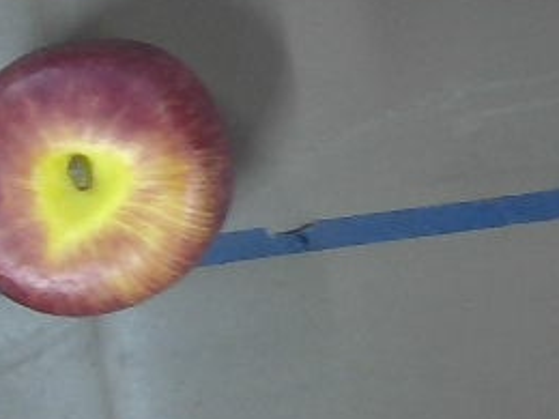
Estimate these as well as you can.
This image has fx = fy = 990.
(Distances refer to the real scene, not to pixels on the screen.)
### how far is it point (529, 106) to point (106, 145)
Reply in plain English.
Approximately 14 cm.

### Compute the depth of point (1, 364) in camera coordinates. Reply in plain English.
33 cm or so.

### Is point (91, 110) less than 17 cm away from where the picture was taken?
no

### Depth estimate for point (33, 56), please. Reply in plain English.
I'd say 25 cm.

